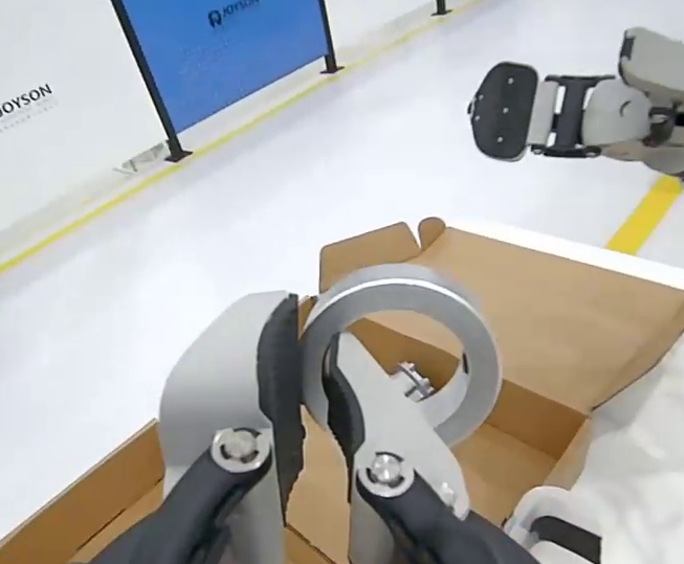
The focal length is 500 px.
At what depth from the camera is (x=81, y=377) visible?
5.492 ft

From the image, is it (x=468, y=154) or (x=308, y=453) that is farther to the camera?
(x=468, y=154)

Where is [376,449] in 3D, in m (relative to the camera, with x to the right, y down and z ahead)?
(0.007, 0.031, 0.091)

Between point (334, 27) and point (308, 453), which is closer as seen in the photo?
point (308, 453)

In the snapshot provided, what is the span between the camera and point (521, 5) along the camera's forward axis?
170.68 inches

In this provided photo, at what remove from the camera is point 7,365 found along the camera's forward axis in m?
1.797

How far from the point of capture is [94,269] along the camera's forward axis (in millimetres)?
2255

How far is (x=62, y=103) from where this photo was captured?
102.30 inches

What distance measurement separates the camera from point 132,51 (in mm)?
2812

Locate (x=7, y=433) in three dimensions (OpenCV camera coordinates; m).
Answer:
(-1.095, 0.489, 1.514)

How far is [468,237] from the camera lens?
0.715 metres

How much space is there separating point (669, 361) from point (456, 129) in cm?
238.0

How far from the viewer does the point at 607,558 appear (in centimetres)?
35.6

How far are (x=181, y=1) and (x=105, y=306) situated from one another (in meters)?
1.930

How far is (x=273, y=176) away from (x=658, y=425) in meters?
2.404

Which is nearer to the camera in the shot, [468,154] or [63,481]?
[63,481]

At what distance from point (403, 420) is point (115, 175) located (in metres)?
3.343
